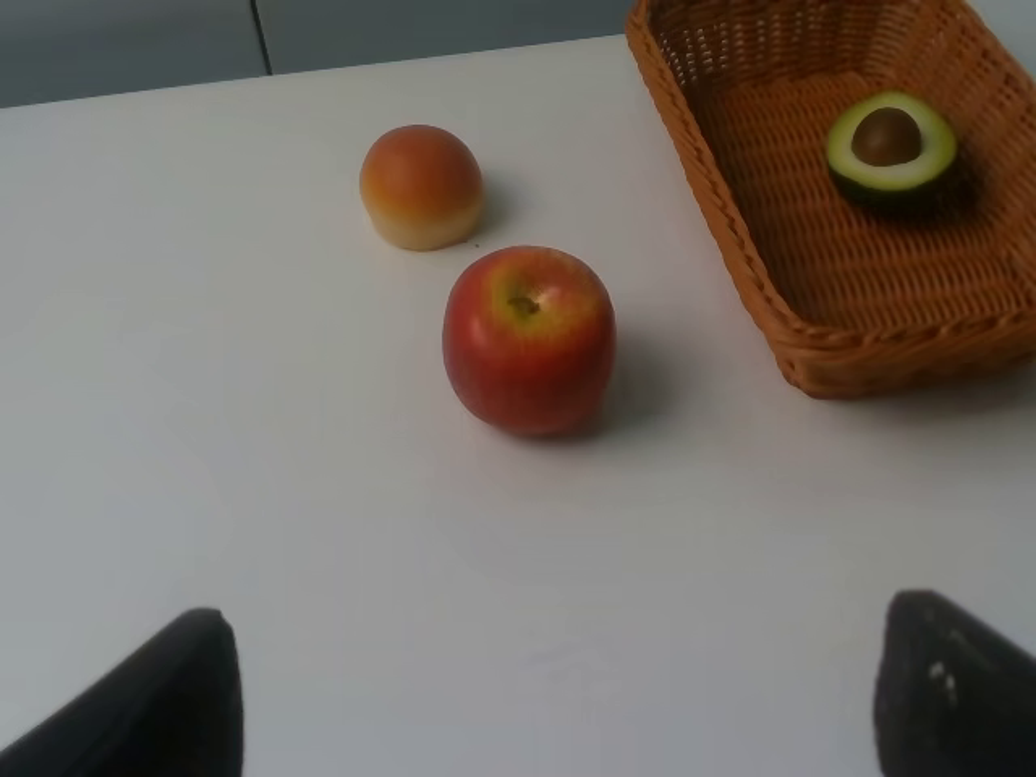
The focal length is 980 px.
(1) Would a ruler show the small round bun at (421, 186) as wider than 10 cm?
Solution: no
(2) In the real world, how wide is the apple at (528, 339)?
Solution: The apple at (528, 339): about 7.7 cm.
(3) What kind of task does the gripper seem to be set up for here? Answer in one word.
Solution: Picking
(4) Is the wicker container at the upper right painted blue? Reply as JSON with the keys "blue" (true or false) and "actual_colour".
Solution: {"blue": false, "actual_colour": "brown"}
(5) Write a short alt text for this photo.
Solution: Food items and a basket on a white table
